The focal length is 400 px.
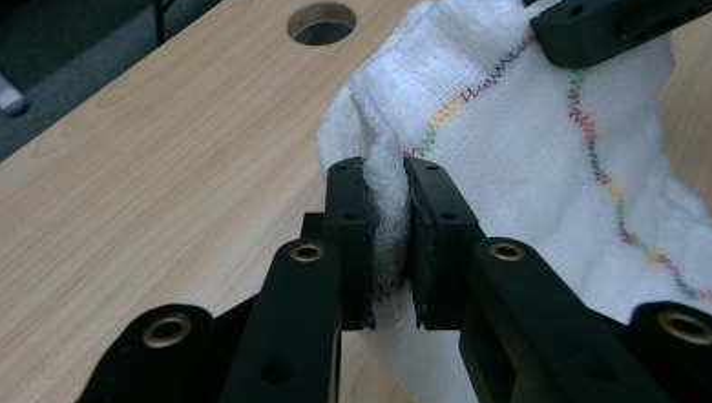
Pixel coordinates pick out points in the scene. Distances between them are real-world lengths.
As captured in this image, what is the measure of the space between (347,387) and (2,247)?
0.19 metres

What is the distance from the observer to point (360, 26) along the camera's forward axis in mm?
270

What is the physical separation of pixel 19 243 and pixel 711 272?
0.32 metres

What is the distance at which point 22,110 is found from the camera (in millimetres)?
1201

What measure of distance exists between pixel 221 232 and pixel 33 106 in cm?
140.0

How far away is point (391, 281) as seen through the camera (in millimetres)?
95

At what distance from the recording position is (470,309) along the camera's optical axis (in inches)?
3.04

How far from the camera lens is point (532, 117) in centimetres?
11.2

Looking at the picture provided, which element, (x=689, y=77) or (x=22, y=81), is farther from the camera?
(x=22, y=81)

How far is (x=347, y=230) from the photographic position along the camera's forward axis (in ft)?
0.25

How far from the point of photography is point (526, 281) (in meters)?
0.07

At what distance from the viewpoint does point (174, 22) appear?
1.32 metres

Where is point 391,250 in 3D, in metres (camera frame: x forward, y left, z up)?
(0.093, -0.008, -0.012)

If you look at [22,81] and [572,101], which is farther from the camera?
[22,81]

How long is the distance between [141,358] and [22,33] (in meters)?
1.88

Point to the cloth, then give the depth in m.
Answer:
(517, 139), 0.111 m

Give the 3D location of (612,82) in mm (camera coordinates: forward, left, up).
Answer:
(123, -80, 37)

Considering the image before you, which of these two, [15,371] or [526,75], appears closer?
[526,75]
